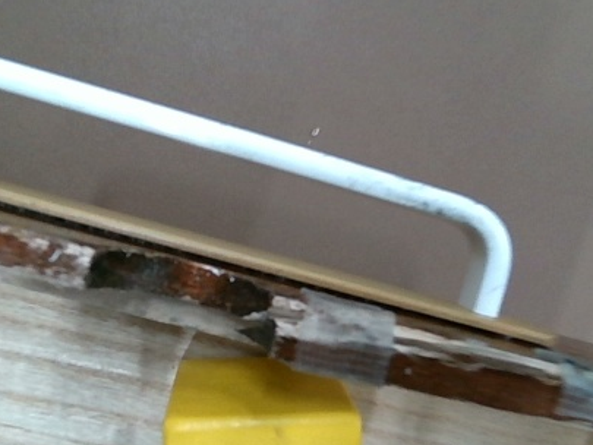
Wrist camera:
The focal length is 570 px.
Operator: Tell me the distance from the viewpoint to the point at <567, 75>. Use inches. Just the number.
Robot: 11.9
Operator: Give the depth of the point at <511, 44> relative to the camera. Use inches. Just the number.
Robot: 11.7
Operator: Let me know the depth of the point at <517, 189>. Use inches. Just the number.
Robot: 12.2
Operator: Need to know how much deeper the point at <8, 305> is than the point at <153, 117>. Use inches. Just the number.
Robot: 1.1
Operator: what is distance of the point at <560, 321> to the camera
Use inches. Just the number.
Robot: 12.8
Operator: Report the depth value at the point at <201, 44>. Use inches. Just the number.
Robot: 11.2
